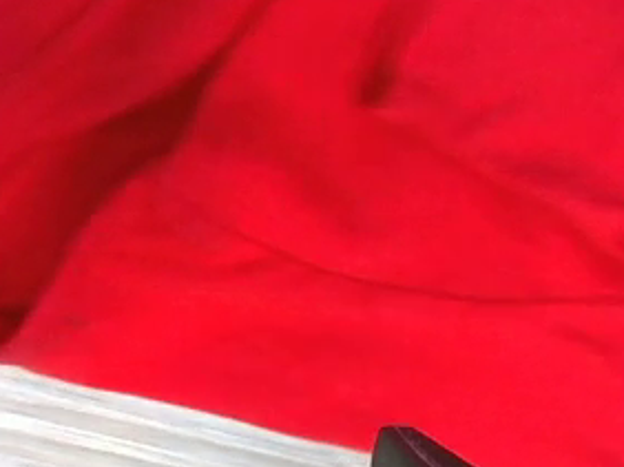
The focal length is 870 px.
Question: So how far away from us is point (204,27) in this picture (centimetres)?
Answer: 23.0 centimetres

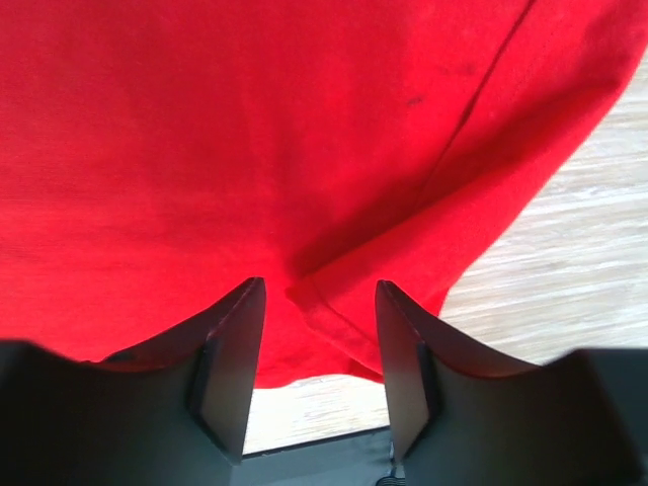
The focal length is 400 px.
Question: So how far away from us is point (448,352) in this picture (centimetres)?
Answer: 8.2 centimetres

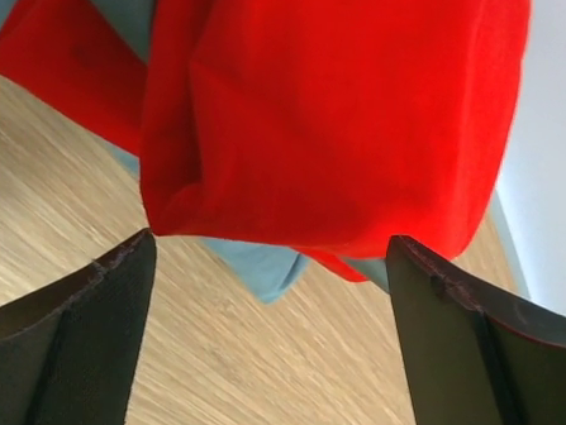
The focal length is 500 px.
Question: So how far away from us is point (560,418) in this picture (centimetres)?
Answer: 6.2 centimetres

